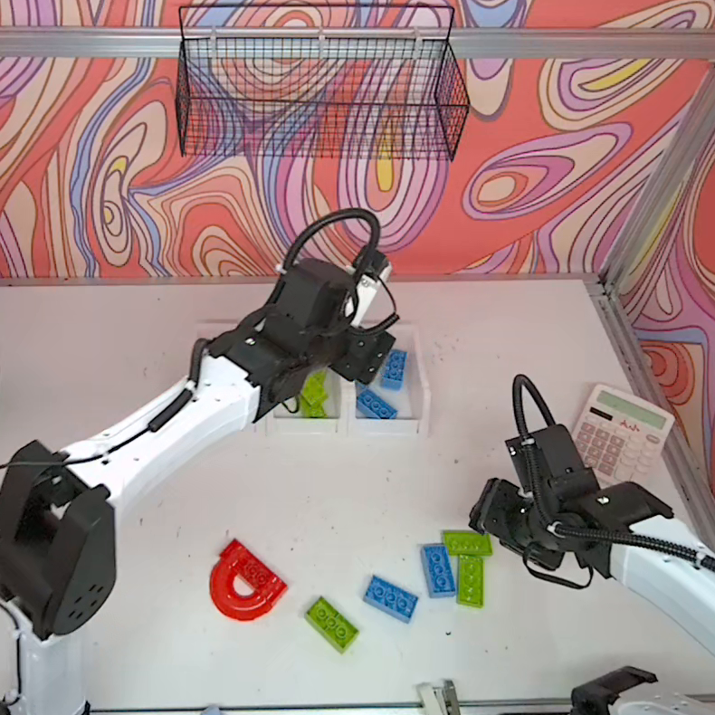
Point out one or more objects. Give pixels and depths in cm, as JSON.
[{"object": "red arch lego piece", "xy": [242, 588], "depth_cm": 86.4}]
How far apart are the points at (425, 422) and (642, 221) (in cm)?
57.1
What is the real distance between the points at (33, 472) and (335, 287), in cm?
32.5
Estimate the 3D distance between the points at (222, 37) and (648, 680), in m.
0.904
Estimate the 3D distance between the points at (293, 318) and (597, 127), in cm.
71.6
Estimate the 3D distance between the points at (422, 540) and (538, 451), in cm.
30.8
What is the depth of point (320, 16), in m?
0.932
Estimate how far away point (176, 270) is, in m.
1.267
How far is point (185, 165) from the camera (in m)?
1.112
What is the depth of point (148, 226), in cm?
119.7
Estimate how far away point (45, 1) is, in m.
0.905
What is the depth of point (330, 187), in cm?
113.9
